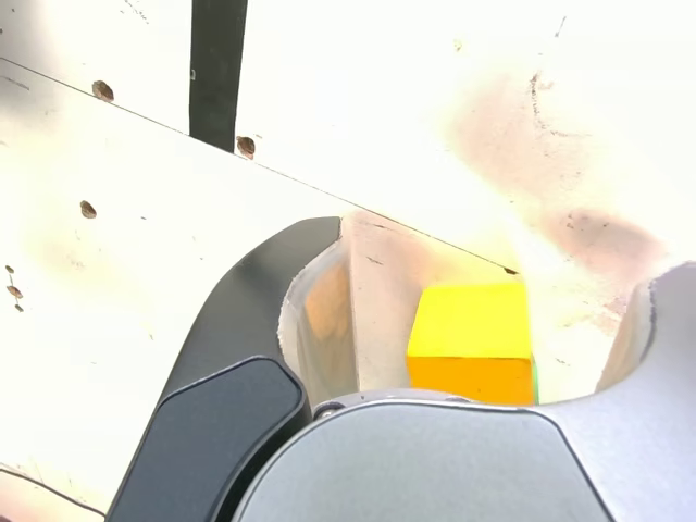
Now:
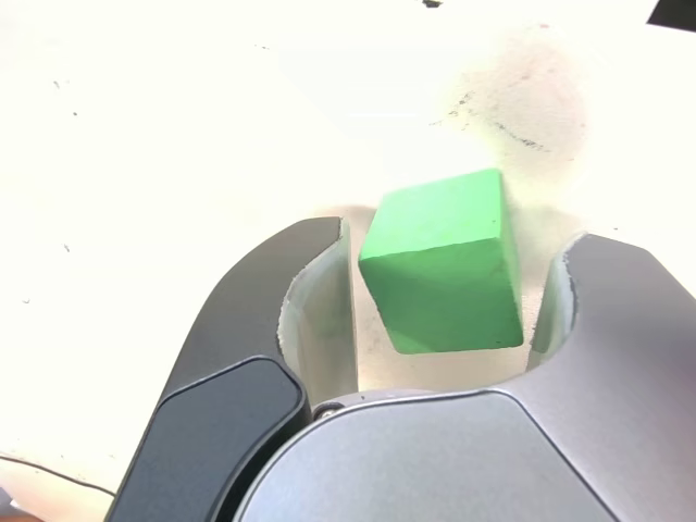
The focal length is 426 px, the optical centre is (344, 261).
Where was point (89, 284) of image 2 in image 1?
[161, 364]
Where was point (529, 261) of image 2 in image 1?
hidden
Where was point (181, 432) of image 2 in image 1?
on the gripper
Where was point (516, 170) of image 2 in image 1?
[546, 374]
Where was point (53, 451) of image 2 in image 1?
[62, 474]
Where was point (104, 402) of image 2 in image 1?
[135, 448]
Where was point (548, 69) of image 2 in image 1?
[582, 325]
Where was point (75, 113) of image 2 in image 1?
[201, 258]
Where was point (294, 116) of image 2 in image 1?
[385, 305]
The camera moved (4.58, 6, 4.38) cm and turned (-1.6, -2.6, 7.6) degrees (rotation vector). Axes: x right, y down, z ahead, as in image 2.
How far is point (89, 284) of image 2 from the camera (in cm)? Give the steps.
Match in image 1: (161, 364)
Lens distortion: small
With the camera's turn undone = (161, 364) rotated by (1.6, 2.6, -7.6) degrees = (199, 371)
Parallax in x = 199 - 89 = 110 px
Pixels from centre = 199 - 344 = -145 px
Depth = (focal length × move right - pixels from centre × move ahead) / parallax = (426 × 4.58 - (-145) × 4.38) / 110 = (1951.08 - (-635.1)) / 110 = 2586.18 / 110 = 23.5 cm
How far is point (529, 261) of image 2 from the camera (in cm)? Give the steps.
Match in image 1: hidden, so can't triangulate
Depth ≈ 15.3 cm
